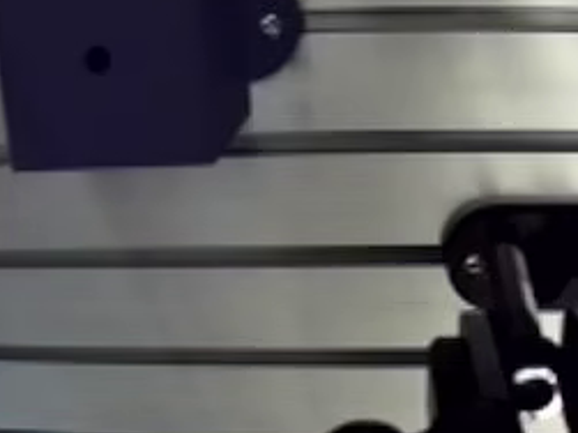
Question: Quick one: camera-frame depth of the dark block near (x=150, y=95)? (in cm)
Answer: 28.5 cm

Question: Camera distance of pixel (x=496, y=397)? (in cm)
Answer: 13.8 cm

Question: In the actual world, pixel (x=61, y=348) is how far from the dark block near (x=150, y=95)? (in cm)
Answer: 17.7 cm

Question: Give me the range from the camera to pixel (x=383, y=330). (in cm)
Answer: 38.5 cm

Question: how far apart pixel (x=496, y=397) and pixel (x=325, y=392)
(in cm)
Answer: 26.9 cm

